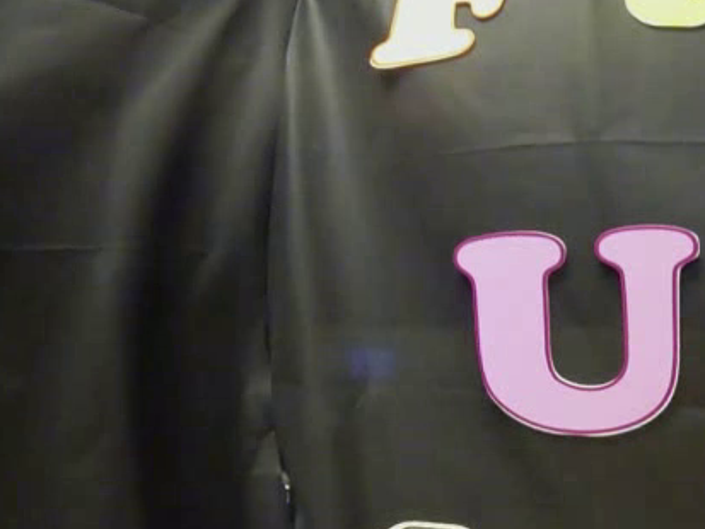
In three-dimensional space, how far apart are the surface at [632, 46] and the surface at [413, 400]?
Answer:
Roughly 24.2 in in a straight line.
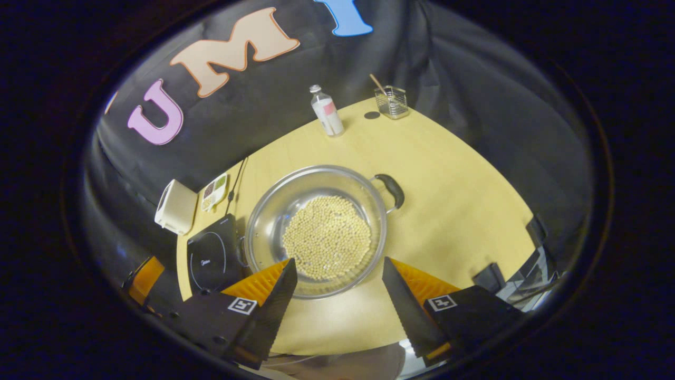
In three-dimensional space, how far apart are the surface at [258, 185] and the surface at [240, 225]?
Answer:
Roughly 5.9 in in a straight line.
